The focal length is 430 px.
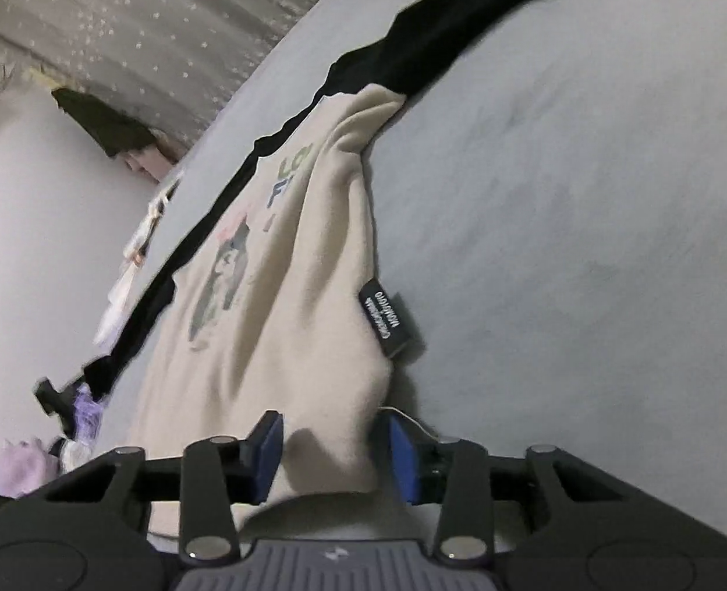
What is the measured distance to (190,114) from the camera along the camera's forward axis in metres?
2.406

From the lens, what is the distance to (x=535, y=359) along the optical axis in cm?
12.4

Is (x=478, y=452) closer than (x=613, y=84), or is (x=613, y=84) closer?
(x=478, y=452)

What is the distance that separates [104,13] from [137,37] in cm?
28.7

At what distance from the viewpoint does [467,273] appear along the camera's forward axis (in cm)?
16.3

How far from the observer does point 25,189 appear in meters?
1.808

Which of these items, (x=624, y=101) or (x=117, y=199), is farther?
(x=117, y=199)

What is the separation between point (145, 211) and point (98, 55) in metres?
1.088

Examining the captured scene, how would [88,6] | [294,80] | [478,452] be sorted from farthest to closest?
[88,6] → [294,80] → [478,452]

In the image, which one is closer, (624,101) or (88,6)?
(624,101)

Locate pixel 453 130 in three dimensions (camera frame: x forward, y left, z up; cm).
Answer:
(21.6, -4.8, 8.7)

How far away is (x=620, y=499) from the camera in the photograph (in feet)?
0.207

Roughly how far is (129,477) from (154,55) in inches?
108.16

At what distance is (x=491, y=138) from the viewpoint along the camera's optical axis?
189 mm

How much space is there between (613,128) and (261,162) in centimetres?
43.7

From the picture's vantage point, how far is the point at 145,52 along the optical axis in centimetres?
205.0

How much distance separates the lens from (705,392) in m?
0.080

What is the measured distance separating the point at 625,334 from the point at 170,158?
9.027 feet

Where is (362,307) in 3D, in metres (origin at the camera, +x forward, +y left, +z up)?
(0.188, 0.000, -0.005)

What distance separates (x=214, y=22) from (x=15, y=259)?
65.05 inches

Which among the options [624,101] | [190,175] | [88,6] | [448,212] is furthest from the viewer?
[88,6]

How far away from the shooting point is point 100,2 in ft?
5.713

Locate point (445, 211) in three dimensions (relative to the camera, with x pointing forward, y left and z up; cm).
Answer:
(19.1, -3.7, 3.8)
